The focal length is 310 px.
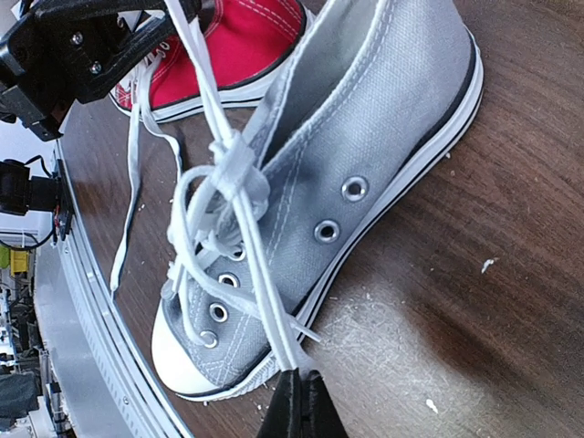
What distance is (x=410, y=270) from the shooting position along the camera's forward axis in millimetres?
128

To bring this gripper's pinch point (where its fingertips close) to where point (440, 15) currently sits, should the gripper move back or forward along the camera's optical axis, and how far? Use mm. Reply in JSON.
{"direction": "back", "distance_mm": 18}

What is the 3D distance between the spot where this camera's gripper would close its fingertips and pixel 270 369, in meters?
0.056

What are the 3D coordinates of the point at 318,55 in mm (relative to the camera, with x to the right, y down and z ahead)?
(7, -50, 87)

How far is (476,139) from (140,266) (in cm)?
27.6

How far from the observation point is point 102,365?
31.9cm

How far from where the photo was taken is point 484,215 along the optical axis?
0.111 metres

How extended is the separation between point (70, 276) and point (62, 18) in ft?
1.446

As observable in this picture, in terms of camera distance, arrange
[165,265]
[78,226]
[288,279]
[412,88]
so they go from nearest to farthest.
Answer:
[412,88], [288,279], [165,265], [78,226]

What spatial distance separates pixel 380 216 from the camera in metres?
0.134

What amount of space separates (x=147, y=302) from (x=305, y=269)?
203 mm

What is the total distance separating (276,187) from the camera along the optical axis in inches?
3.93

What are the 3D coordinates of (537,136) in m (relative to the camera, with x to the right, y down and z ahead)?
(0.099, -0.033, 0.098)

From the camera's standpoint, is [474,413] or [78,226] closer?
[474,413]

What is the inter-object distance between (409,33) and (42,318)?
958 mm

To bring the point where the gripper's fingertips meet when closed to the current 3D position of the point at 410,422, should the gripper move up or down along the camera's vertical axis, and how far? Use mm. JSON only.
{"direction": "down", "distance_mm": 43}

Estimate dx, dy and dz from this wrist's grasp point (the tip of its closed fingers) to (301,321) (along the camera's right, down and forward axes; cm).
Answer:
(0.1, -0.8, 4.1)

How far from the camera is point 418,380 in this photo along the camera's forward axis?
0.392ft

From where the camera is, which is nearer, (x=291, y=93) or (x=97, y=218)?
(x=291, y=93)

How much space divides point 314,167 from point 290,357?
0.059m

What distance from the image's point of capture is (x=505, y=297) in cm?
10.3

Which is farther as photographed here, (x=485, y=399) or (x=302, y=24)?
(x=302, y=24)

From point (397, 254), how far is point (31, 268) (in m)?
1.078

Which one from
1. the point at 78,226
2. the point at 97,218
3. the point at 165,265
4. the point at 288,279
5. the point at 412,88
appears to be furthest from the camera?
the point at 78,226

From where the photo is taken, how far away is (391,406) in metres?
0.125

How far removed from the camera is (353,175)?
0.096m

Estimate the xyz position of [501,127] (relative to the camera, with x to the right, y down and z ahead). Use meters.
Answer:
(0.086, -0.038, 0.107)
